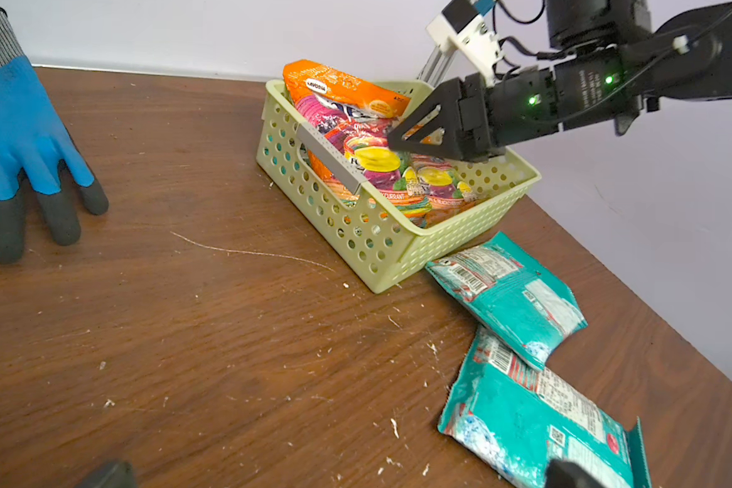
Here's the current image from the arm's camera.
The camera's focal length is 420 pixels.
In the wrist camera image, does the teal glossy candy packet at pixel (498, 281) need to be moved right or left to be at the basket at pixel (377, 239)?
left
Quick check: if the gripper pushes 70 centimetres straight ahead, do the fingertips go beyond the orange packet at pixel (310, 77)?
yep
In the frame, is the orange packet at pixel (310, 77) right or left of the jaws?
left
